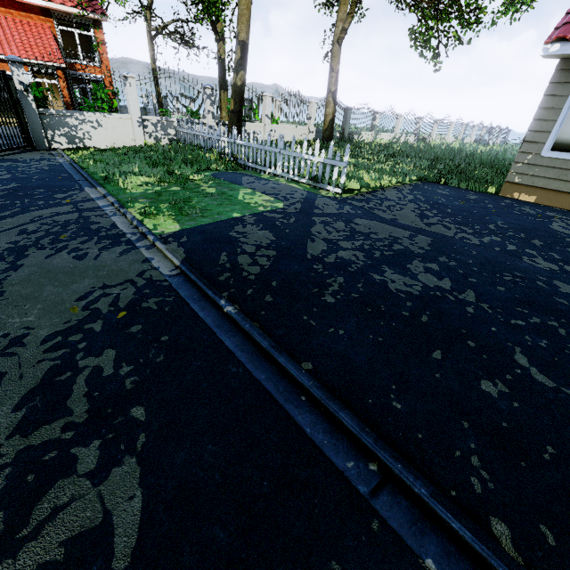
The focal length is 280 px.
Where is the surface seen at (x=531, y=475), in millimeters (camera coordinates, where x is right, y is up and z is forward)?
(1413, -1091, 1635)

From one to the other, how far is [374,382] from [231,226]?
11.1ft

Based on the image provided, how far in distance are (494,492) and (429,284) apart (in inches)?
87.1

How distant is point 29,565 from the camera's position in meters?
1.18

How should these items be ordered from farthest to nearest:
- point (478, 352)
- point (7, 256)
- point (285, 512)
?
point (7, 256), point (478, 352), point (285, 512)

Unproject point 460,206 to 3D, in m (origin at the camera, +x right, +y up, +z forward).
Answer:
(3.98, 1.79, 6.48)

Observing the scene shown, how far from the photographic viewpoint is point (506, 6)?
82.8 feet

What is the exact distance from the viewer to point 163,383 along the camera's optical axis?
6.59ft

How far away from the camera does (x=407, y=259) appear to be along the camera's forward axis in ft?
12.9

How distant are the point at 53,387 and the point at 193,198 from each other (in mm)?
4736

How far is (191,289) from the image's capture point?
122 inches

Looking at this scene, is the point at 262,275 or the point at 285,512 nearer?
the point at 285,512

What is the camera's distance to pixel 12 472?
1463mm

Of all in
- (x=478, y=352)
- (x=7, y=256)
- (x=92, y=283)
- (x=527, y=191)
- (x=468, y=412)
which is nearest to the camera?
(x=468, y=412)

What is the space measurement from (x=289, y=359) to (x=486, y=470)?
4.49 ft

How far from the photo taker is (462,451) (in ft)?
5.70

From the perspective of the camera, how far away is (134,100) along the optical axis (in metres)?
11.1

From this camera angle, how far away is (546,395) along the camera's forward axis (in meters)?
2.09

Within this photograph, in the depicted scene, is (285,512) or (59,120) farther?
(59,120)

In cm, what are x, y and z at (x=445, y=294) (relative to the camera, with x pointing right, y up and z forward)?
(181, -11, 320)

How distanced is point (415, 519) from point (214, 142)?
11.6 meters

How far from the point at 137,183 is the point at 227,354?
6.19 meters

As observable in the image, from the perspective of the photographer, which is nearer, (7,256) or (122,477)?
(122,477)
